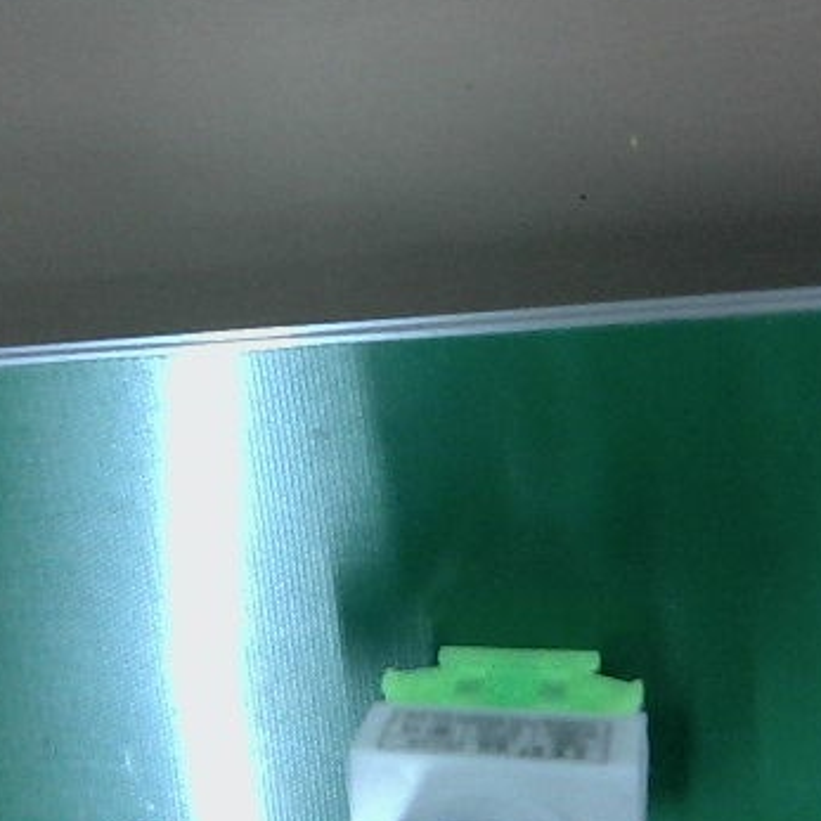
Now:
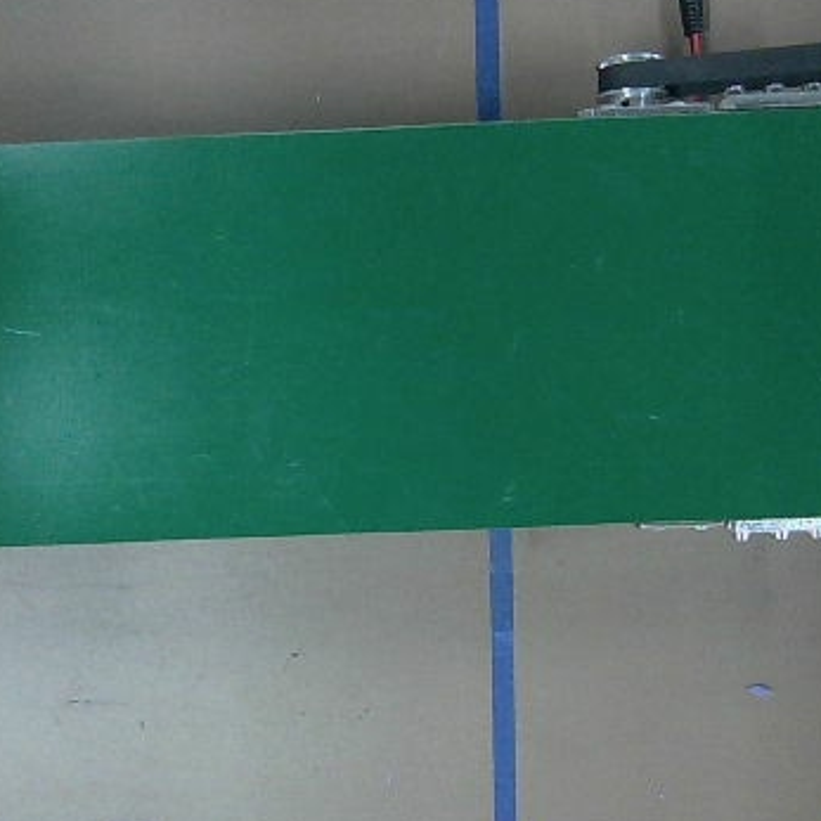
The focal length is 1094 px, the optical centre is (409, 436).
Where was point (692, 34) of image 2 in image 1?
out of view
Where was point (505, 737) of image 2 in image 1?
out of view
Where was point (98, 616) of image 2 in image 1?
out of view
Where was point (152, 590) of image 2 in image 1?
out of view
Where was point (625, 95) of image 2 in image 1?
out of view
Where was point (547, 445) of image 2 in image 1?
out of view
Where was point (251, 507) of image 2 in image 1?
out of view
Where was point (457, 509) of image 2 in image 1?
out of view
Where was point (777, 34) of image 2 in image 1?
out of view
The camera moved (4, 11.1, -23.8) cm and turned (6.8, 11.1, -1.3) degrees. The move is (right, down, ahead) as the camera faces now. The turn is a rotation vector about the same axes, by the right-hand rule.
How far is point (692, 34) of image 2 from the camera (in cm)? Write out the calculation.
Same point in image 1: out of view, so can't triangulate
Estimated depth: about 44.7 cm
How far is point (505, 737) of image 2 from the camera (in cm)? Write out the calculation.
Same point in image 1: out of view, so can't triangulate
Estimated depth: about 48.2 cm
